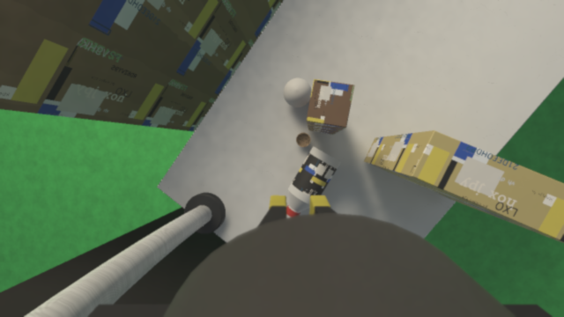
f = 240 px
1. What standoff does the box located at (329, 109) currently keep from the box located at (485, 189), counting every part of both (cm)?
8.0
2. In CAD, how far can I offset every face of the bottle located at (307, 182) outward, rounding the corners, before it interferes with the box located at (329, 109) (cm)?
3.1
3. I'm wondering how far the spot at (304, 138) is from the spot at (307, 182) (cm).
10.3
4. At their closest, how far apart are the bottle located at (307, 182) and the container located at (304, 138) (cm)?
1.3
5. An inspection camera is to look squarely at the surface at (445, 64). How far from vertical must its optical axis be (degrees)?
0
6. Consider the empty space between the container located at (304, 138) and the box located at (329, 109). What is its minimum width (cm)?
0.8
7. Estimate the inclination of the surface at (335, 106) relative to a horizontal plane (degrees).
0
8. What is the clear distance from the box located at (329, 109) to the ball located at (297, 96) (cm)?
0.9
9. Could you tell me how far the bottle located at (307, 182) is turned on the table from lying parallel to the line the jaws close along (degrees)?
60
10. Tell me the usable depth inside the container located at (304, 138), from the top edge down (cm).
1.1
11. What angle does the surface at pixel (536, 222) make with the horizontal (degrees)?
0
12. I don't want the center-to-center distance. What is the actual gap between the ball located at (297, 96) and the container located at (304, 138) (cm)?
5.2
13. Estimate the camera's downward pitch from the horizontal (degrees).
82
